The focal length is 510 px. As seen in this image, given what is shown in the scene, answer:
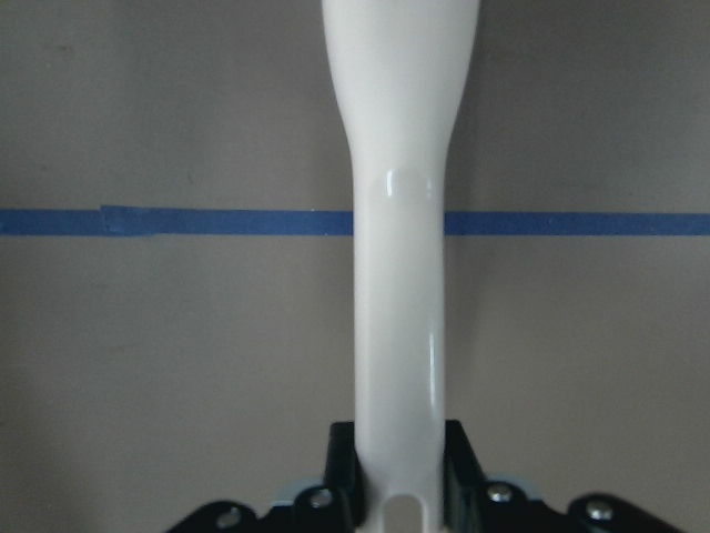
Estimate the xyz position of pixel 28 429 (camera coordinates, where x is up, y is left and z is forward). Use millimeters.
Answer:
(-68, 137, 209)

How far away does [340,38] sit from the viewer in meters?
0.133

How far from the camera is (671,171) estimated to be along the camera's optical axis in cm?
20.7

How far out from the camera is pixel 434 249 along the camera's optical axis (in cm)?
13.4

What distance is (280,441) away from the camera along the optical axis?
22.8cm

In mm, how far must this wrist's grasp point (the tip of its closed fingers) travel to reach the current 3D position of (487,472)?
112

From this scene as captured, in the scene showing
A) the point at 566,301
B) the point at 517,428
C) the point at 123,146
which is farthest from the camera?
the point at 517,428

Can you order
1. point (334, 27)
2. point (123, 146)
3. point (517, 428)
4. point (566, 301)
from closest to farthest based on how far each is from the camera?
point (334, 27) < point (123, 146) < point (566, 301) < point (517, 428)

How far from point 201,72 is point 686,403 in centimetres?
26.6

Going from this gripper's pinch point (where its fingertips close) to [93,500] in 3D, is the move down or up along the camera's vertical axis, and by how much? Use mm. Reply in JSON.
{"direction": "down", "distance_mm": 45}

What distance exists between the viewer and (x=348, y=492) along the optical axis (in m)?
0.119

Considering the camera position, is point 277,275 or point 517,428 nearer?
point 277,275

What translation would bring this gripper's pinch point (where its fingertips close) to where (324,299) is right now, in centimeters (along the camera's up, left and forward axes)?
(4.5, 2.6, 4.6)

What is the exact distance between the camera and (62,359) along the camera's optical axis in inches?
7.88

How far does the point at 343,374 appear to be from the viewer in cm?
22.0

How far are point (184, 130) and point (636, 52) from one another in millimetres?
165

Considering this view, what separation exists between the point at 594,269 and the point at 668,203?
0.040 m

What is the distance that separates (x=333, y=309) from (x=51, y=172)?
0.112m

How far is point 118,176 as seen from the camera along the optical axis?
179mm

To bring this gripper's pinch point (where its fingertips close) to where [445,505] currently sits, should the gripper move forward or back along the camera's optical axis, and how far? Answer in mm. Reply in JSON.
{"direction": "back", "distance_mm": 20}

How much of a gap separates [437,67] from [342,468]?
0.340ft

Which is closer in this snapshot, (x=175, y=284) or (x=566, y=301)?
(x=175, y=284)

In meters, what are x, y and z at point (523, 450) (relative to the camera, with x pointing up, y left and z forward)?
(-0.091, -0.078, 0.249)

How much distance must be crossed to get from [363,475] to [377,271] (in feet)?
0.174

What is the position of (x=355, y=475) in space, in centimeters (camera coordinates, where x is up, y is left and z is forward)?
(-5.4, 0.2, 12.9)

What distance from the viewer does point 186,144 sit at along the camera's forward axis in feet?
0.584

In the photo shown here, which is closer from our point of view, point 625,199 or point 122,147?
point 122,147
